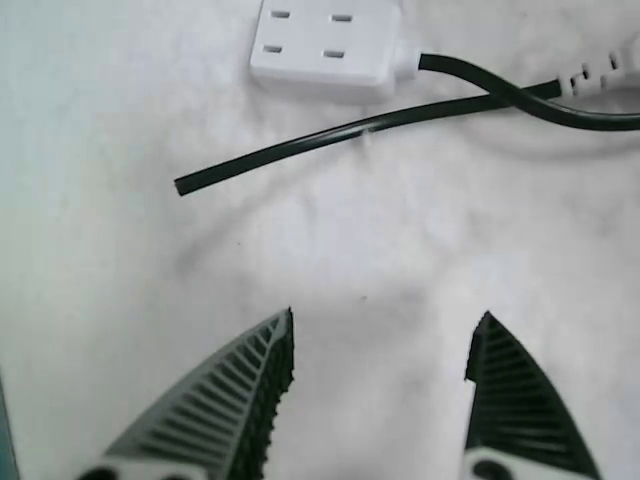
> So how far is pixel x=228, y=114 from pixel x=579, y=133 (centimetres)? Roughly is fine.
12
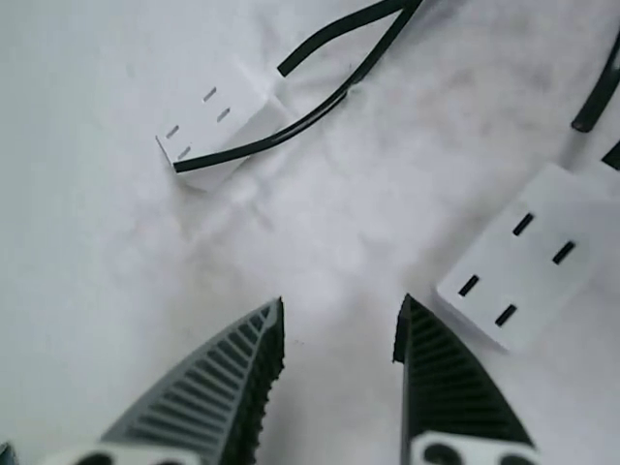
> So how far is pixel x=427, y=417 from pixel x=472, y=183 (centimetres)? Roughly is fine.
8
